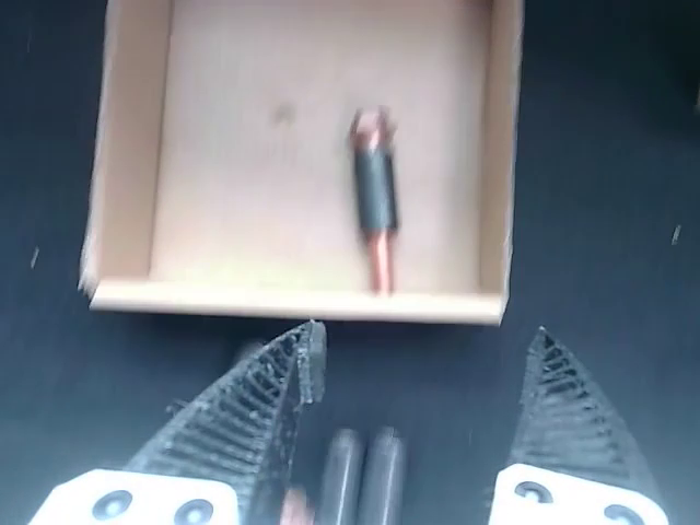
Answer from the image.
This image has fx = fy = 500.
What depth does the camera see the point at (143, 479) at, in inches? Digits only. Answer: 3.0
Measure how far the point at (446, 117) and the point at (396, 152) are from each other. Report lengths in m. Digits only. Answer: 0.028
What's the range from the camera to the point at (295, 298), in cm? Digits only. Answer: 18.2
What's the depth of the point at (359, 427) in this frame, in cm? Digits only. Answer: 22.3
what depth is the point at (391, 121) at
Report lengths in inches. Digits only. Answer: 8.9
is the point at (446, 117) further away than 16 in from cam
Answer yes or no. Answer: no
